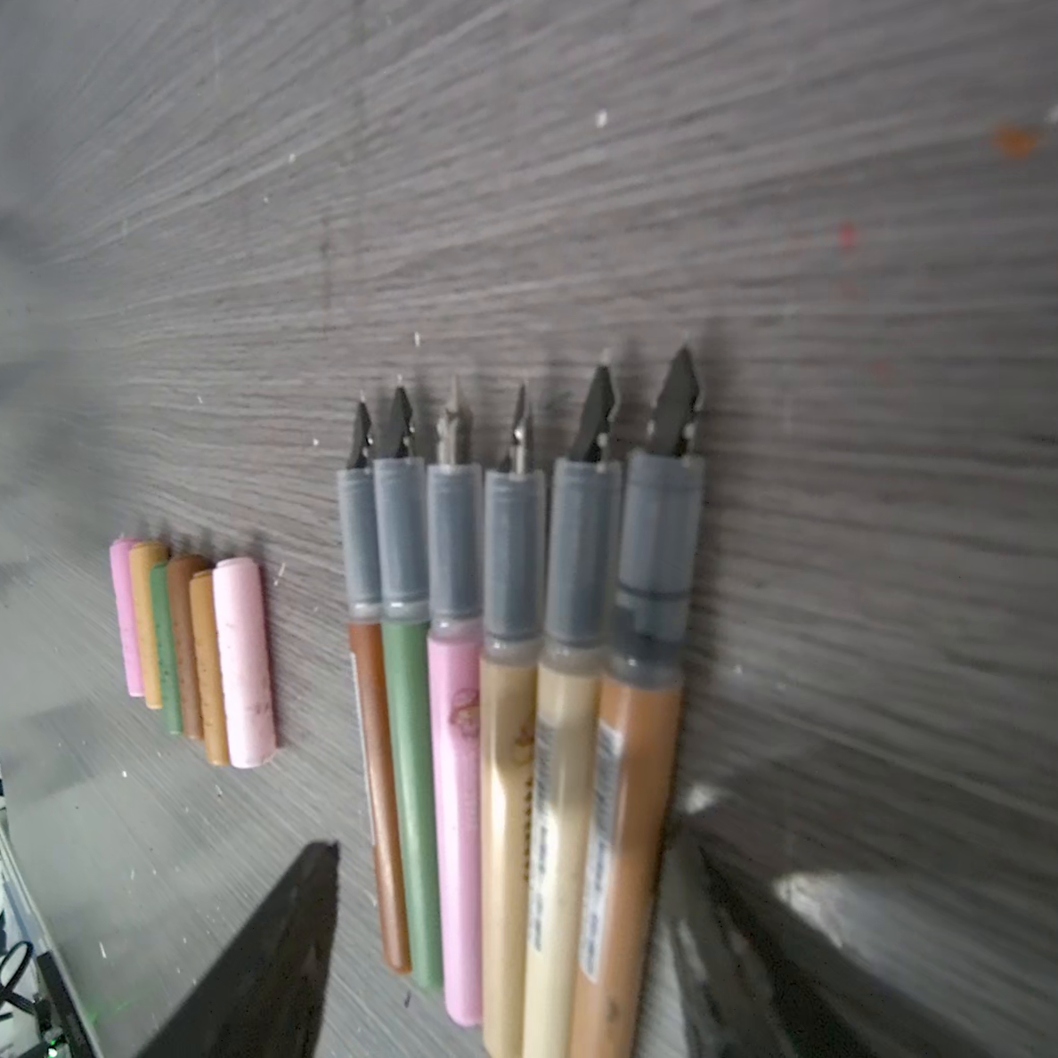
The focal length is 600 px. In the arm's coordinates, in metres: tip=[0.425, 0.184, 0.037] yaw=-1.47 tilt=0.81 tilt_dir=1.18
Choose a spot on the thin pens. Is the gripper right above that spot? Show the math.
Thin pens: at (501, 729)
Going straight down, the gripper lands at: (536, 844)
Error right in the picture ≈ -0.007 m
Error up in the picture ≈ 0.017 m
Picture right, in the arm's axes = (cos(yaw), sin(yaw)) = (cos(-1.47), sin(-1.47)) = (0.101, -0.995)
Picture up, in the arm's axes = (-sin(yaw), cos(yaw)) = (0.995, 0.101)
Move = error right × picture right + error up × picture up = -0.007 × (0.101, -0.995) + 0.017 × (0.995, 0.101) = (0.016, 0.009) m
Target = tip + move = (0.425, 0.184) + (0.016, 0.009) = (0.441, 0.193) m
Distance to move = √(0.016² + 0.009²) = 0.018 m
Lined up (within 0.02 m)? 0.018 < 0.02, so yes
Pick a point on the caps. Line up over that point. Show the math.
Caps: at (192, 651)
Going straight down, the gripper lands at: (536, 844)
Error right in the picture ≈ -0.141 m
Error up in the picture ≈ 0.002 m
Picture right, in the arm's axes = (cos(yaw), sin(yaw)) = (cos(-1.47), sin(-1.47)) = (0.101, -0.995)
Picture up, in the arm's axes = (-sin(yaw), cos(yaw)) = (0.995, 0.101)
Move = error right × picture right + error up × picture up = -0.141 × (0.101, -0.995) + 0.002 × (0.995, 0.101) = (-0.012, 0.140) m
Target = tip + move = (0.425, 0.184) + (-0.012, 0.140) = (0.413, 0.324) m
Distance to move = √((-0.012)² + 0.140²) = 0.141 m
Lined up before moving (within 0.02 m)? 0.141 ≥ 0.02, so no
